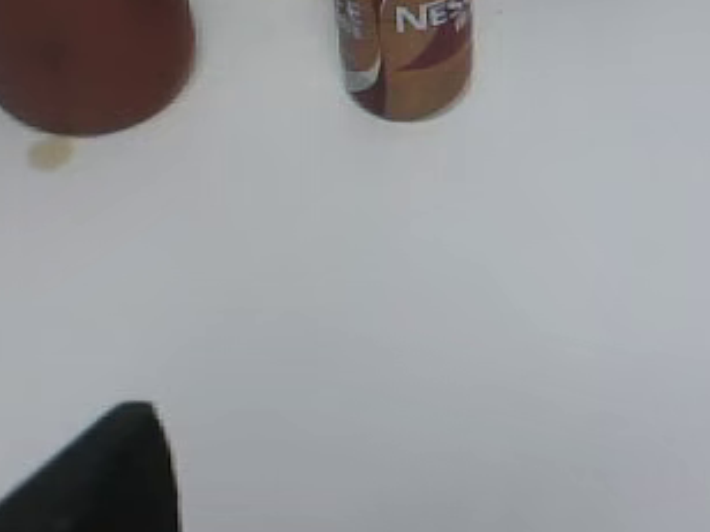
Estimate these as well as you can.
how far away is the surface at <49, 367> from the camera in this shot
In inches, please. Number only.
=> 16.4
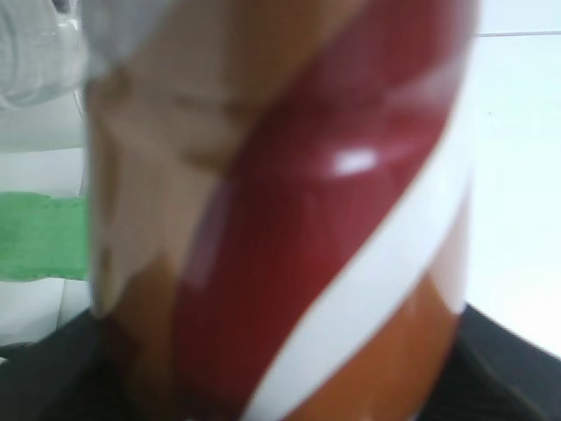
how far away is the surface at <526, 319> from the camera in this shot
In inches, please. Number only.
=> 15.2
